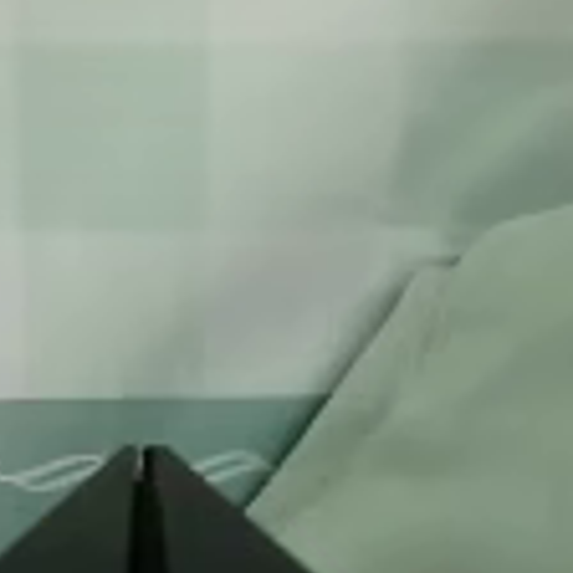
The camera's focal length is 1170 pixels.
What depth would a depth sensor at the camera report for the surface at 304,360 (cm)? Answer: 28
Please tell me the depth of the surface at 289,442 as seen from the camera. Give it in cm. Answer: 29
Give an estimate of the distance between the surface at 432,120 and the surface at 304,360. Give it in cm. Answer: 6
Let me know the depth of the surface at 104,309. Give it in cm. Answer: 27
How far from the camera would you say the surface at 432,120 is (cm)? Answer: 26
